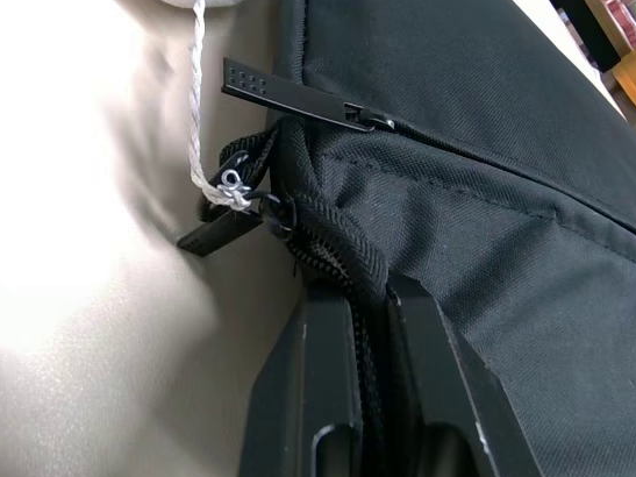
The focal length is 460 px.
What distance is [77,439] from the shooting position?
8.3 centimetres

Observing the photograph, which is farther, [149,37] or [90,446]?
[149,37]

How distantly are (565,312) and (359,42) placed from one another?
99mm

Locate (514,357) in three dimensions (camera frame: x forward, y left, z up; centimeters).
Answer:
(11.4, -4.9, -3.0)

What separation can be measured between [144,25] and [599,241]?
16.2cm

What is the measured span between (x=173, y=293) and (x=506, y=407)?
0.074m

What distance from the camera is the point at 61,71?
114mm

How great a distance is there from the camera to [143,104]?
12.4 centimetres

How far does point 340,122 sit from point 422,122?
0.037 metres

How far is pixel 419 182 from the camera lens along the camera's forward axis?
117 millimetres

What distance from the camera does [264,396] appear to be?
0.063 m

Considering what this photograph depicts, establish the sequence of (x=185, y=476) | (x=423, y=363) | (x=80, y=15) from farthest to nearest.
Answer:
(x=80, y=15)
(x=185, y=476)
(x=423, y=363)

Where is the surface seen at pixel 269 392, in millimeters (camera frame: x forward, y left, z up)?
(64, 7, -21)

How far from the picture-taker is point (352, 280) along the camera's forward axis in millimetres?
80

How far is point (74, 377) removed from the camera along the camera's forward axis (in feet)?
0.285

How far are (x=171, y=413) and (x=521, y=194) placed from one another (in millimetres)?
106

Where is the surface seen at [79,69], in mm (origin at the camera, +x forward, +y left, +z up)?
(118, 62, 44)

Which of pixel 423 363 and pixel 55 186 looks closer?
pixel 423 363

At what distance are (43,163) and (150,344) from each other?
0.154ft

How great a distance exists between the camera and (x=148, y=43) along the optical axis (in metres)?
0.134

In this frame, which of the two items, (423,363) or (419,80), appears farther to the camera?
(419,80)

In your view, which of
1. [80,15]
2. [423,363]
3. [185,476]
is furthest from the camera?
[80,15]

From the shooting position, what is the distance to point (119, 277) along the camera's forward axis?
0.100 m
